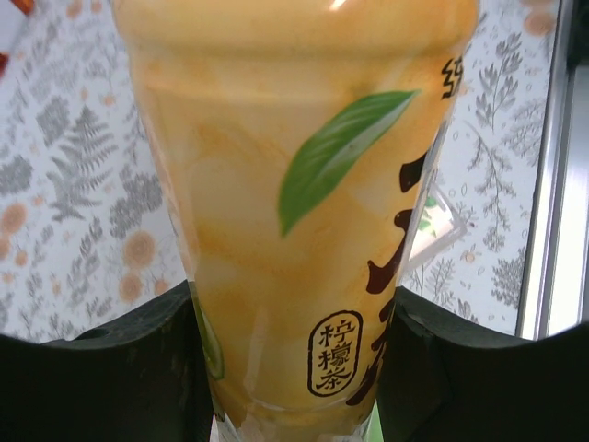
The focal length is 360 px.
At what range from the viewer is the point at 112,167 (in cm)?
44.0

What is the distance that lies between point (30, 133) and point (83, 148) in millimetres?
97

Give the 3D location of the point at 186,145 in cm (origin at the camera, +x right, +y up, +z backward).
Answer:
(-1.8, 1.3, -6.1)

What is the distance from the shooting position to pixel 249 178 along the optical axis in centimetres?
6.0

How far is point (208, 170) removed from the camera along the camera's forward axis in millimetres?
61

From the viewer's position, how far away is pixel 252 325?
77mm

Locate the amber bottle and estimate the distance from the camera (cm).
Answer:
(294, 212), 6.3 cm

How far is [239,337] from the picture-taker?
80 millimetres

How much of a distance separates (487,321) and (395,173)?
30.2 cm

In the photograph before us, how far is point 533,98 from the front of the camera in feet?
1.136

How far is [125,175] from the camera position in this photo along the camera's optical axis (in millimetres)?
433

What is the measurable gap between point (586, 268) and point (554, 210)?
0.054 m

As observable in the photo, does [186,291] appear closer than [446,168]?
Yes

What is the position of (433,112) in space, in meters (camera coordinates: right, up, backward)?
(0.024, 0.019, -0.061)

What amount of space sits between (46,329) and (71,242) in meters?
0.101

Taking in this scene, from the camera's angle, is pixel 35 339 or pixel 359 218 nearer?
pixel 359 218

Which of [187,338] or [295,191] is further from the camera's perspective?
[187,338]

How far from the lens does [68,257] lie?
0.422 metres
